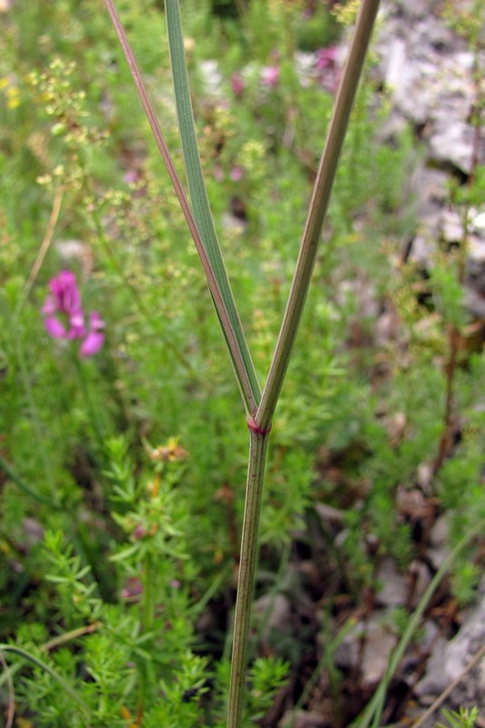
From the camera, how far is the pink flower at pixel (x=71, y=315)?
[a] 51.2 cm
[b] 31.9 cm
[b] 31.9 cm
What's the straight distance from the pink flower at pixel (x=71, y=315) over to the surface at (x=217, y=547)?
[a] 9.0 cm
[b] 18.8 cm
[a] 9.0 cm
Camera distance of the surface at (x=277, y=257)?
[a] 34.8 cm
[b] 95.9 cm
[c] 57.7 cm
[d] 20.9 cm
[a] 34.8 cm
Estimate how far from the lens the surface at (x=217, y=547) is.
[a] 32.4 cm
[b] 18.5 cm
[a] 32.4 cm
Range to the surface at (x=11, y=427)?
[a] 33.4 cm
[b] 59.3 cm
[a] 33.4 cm
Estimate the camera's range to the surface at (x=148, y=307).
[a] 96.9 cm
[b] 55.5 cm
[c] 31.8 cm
[c] 31.8 cm
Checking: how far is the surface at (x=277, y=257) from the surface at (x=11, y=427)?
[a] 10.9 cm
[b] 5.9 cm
[a] 10.9 cm
